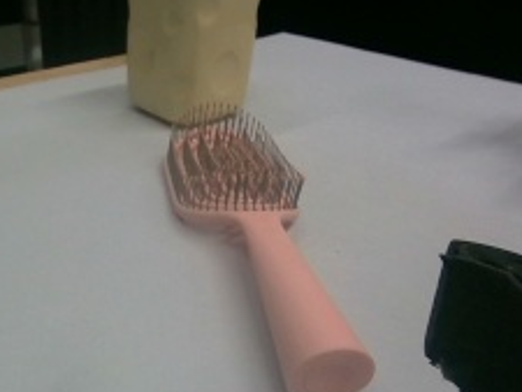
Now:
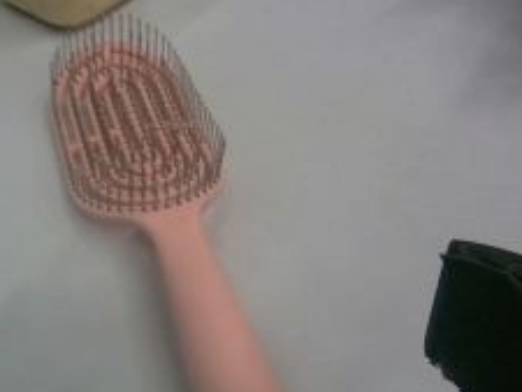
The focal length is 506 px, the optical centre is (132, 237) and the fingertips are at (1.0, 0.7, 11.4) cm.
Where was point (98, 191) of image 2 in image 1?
[198, 201]
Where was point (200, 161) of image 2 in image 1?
[282, 194]
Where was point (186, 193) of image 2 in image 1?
[270, 208]
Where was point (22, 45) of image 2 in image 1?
[145, 132]
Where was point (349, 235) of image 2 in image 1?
[405, 264]
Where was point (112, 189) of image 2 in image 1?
[210, 199]
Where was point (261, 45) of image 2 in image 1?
[337, 146]
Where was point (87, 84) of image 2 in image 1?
[196, 146]
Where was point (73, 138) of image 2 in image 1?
[180, 172]
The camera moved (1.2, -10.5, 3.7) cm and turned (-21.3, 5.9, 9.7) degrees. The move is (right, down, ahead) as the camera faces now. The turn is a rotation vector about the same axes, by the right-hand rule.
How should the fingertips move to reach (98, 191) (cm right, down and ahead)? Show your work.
In image 1: (198, 201)
Lens distortion: small
Corrected for the turn = (198, 201) rotated by (21.3, -5.9, -9.7) degrees = (125, -9)
Parallax in y = -9 − 191 = -200 px
Pixels from centre = -9 − 237 = -246 px
Depth = (focal length × move down − pixels from centre × move ahead) ÷ parallax = (506 × (-10.5) − (-246) × 3.7) ÷ (-200) = (-5313 − (-910.2)) ÷ (-200) = -4402.8 ÷ (-200) = 22.0 cm
Right of the camera = (x − centre x) × depth ÷ focal length = (98 − 132) × 22.0 ÷ 506 = -1.5 cm
Down from the camera = (y − centre y) × depth ÷ focal length = (191 − 237) × 22.0 ÷ 506 = -2.0 cm
From the fingertips = (right, down, depth) − fingertips = (-1.5, -2.0, 22.0) − (1.0, 0.7, 11.4) = (-2.5, -2.7, 10.6) cm
Between the fingers? no
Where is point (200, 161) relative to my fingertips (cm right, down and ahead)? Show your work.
In image 1: (282, 194)
Lens distortion: small
Corrected for the turn = (282, 194) rotated by (21.3, -5.9, -9.7) degrees = (213, -31)
Parallax in y = -31 − 161 = -192 px
Pixels from centre = -31 − 237 = -268 px
Depth = (focal length × move down − pixels from centre × move ahead) ÷ parallax = (506 × (-10.5) − (-268) × 3.7) ÷ (-192) = (-5313 − (-991.6)) ÷ (-192) = -4321.4 ÷ (-192) = 22.5 cm
Right of the camera = (x − centre x) × depth ÷ focal length = (200 − 132) × 22.5 ÷ 506 = 3.0 cm
Down from the camera = (y − centre y) × depth ÷ focal length = (161 − 237) × 22.5 ÷ 506 = -3.4 cm
From the fingertips = (right, down, depth) − fingertips = (3.0, -3.4, 22.5) − (1.0, 0.7, 11.4) = (2.0, -4.1, 11.1) cm
Between the fingers? no
